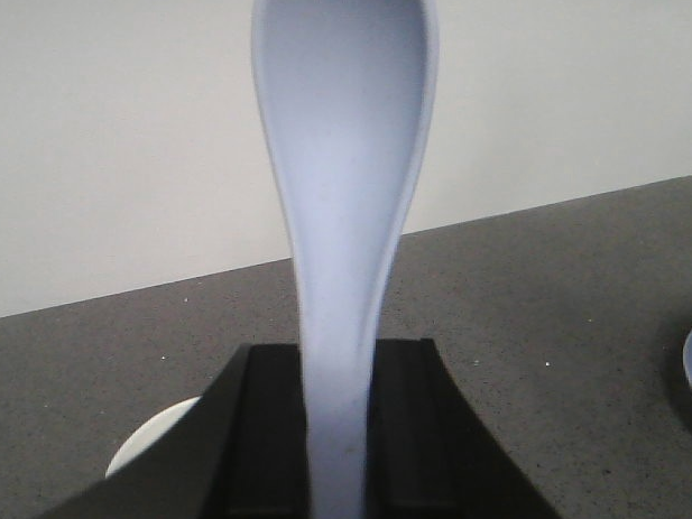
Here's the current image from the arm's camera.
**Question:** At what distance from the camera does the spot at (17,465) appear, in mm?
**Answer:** About 446 millimeters.

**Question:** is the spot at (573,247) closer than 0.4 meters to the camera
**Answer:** No.

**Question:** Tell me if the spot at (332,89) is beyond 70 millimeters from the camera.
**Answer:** Yes.

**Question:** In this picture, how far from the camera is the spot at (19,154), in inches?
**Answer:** I'd say 23.1 inches.

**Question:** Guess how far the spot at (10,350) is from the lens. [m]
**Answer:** Close to 0.590 meters.

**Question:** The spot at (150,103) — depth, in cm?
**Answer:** The depth is 59.7 centimeters.

